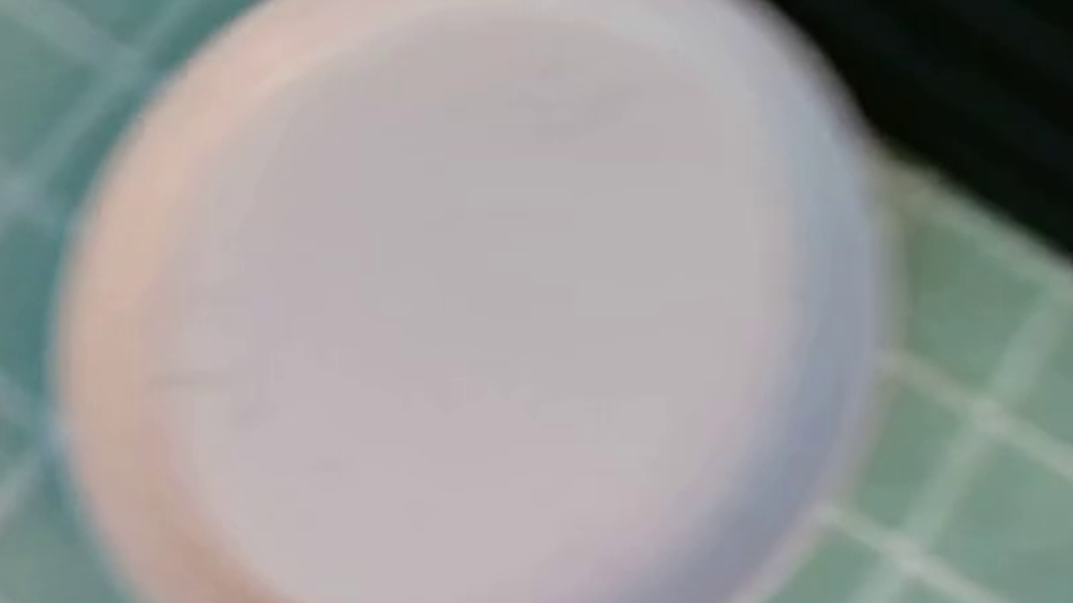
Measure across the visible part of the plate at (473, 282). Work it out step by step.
True size ≈ 20.0 cm
Edges: (56, 375), (885, 278)
Size in pixels = sqrt((885 - 56)^2 + (375 - 278)^2) = 835 px
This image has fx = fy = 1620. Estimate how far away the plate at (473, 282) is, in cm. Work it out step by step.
Depth = focal length * true size / size in pixels = 1620 * 20.0 / 835 = 38.8 cm
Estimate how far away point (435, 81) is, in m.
0.43
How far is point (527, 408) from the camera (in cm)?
40.5
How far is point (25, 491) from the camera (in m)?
0.40
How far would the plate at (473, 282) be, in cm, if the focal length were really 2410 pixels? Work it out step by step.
Depth = focal length * true size / size in pixels = 2410 * 20.0 / 835 = 57.7 cm
